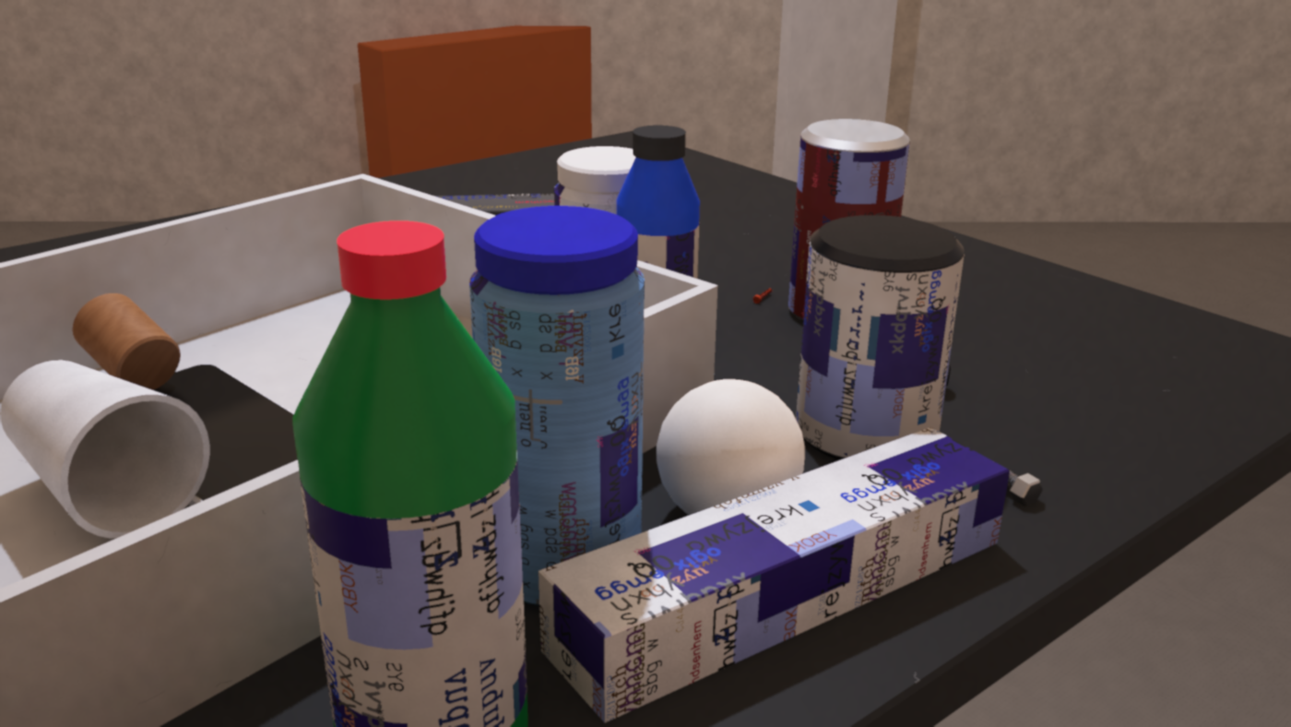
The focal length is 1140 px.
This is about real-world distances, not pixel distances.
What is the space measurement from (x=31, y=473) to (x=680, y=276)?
0.333 metres

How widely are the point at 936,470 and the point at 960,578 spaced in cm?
4.7

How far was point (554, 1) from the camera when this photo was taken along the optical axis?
359.0 centimetres

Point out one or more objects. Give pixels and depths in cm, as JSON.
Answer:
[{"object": "box", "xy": [763, 567], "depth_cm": 42.6}, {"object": "cylinder", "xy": [126, 341], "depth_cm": 58.9}]

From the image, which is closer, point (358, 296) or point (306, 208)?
point (358, 296)

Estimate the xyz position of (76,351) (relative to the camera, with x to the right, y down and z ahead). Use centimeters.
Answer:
(-32.1, -0.7, 64.2)

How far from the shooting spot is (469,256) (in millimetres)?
705

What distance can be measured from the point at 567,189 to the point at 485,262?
0.992ft

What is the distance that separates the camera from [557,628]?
422 mm

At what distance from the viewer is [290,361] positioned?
0.667 meters

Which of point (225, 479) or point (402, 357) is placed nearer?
point (402, 357)

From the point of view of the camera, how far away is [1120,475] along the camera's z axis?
0.567 m

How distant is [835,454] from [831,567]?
131mm

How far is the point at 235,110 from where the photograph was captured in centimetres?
369.9

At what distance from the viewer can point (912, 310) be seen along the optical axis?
53.2 centimetres

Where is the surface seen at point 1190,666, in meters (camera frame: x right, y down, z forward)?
(0.894, 0.497, 1.868)

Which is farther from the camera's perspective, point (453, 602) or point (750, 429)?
point (750, 429)

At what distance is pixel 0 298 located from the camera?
603 mm
